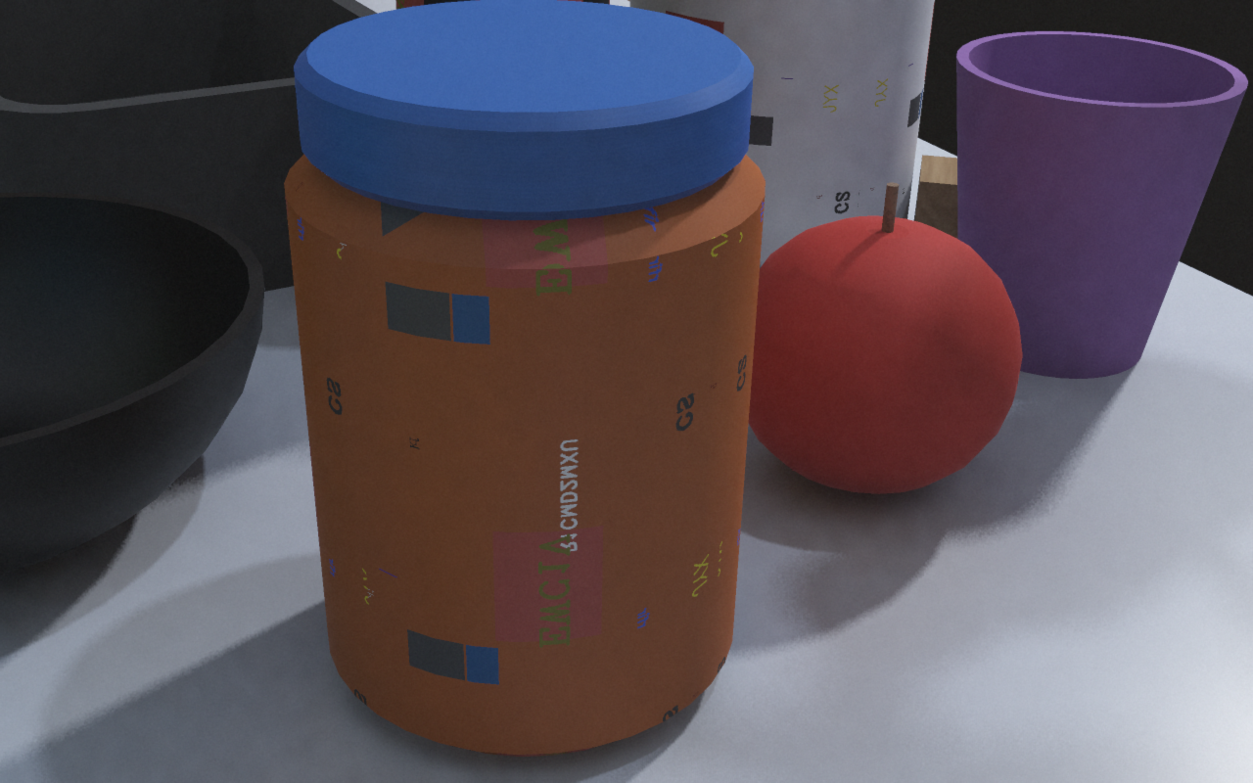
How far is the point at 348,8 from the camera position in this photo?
457 mm

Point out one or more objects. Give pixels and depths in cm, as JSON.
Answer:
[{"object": "cup", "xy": [1086, 182], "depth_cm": 33.2}]

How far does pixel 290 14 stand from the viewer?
20.05 inches

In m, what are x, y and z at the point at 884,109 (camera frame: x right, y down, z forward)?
(0.073, -0.080, 0.400)

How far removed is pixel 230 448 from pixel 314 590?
6.1 centimetres

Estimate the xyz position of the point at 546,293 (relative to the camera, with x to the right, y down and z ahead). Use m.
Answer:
(-0.011, -0.013, 0.190)

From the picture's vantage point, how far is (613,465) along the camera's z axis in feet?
0.676

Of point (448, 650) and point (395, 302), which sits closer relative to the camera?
point (395, 302)

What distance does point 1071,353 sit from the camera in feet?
1.178

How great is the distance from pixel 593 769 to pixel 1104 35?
0.825ft

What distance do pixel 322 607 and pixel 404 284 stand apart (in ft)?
0.332

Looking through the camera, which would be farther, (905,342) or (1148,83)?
(1148,83)

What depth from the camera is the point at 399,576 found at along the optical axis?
0.218 meters

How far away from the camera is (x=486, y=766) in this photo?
234 millimetres

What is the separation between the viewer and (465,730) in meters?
0.227

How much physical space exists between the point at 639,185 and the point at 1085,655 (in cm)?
13.6

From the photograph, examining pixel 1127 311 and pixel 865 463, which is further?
pixel 1127 311

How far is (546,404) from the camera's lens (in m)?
0.198
